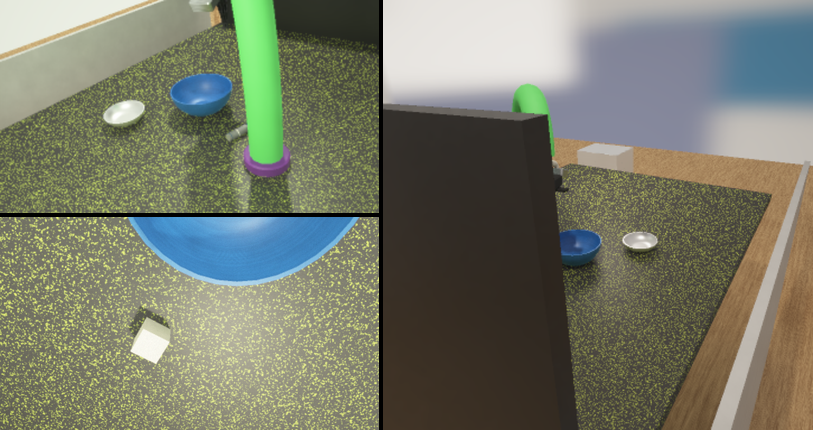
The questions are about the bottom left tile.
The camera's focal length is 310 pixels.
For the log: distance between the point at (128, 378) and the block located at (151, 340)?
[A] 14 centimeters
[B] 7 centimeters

[B] 7 centimeters

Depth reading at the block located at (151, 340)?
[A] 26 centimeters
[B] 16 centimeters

[A] 26 centimeters

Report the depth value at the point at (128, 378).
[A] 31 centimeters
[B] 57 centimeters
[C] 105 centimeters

[A] 31 centimeters

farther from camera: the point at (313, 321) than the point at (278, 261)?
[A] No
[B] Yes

[B] Yes

